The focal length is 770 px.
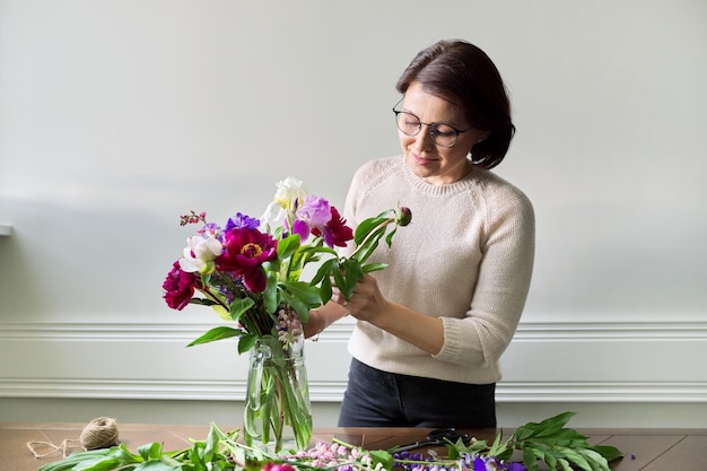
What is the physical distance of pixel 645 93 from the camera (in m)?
2.22

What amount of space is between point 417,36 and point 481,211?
0.73 metres

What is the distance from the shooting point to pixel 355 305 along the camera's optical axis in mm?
1482

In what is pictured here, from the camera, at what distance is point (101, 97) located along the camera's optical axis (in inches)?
93.0

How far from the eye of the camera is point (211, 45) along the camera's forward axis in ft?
7.60

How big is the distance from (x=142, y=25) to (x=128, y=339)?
963 mm

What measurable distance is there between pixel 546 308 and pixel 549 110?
583mm

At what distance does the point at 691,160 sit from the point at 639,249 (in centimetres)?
29

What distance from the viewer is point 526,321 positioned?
2275mm

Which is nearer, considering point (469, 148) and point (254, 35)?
point (469, 148)

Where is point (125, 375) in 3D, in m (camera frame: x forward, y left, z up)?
(2.40, 0.71, -0.44)

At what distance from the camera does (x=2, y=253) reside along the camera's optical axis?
2.42 m

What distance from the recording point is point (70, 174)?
2.39 meters

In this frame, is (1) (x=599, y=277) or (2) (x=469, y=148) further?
(1) (x=599, y=277)

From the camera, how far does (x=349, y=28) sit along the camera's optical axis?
228 cm

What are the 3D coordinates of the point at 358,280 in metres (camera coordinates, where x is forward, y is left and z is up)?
(1.41, -0.01, -0.08)

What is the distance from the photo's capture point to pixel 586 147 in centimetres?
224

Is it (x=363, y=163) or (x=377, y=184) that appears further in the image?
(x=363, y=163)

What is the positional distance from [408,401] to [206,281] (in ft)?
2.44

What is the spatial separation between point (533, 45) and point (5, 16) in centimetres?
160

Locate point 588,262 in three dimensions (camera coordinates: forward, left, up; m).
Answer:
(2.26, -0.69, -0.08)
